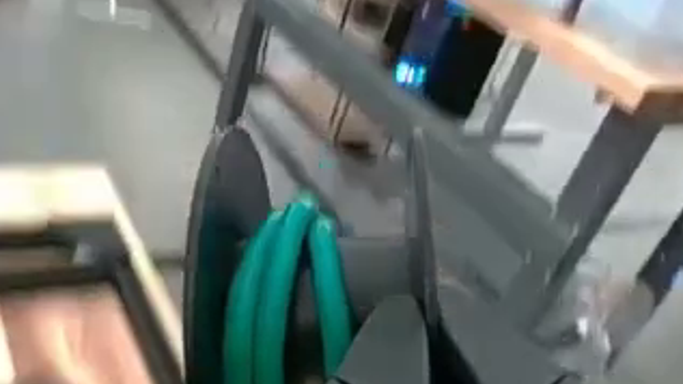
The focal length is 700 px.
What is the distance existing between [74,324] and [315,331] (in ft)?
1.73

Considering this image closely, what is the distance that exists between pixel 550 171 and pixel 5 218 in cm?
290.0

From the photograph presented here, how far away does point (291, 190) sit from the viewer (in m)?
2.48

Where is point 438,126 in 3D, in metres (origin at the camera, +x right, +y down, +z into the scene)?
(0.202, -0.136, 1.454)

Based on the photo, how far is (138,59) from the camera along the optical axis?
118.86 inches

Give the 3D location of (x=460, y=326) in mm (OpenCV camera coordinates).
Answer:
(15, 17, 87)

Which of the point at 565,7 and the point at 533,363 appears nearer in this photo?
the point at 533,363

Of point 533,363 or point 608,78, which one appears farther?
point 608,78

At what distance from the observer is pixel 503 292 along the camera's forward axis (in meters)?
1.38

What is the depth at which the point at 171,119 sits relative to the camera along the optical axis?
2660mm

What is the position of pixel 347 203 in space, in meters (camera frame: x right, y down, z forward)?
(0.025, 0.043, 2.525)

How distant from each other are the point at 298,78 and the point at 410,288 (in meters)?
2.02

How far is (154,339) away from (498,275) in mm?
959

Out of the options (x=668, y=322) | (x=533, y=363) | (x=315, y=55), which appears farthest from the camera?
(x=668, y=322)

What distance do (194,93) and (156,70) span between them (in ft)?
0.75

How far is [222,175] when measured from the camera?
0.12m

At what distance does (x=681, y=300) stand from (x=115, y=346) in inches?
103.29

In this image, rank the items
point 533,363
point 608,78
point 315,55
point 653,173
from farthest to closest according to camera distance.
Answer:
point 653,173
point 315,55
point 608,78
point 533,363

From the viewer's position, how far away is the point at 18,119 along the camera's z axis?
2313mm

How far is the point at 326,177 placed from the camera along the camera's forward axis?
262.8 centimetres

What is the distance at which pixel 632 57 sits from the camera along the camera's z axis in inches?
43.06

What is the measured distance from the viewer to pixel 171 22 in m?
3.51

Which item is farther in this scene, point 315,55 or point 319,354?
point 315,55
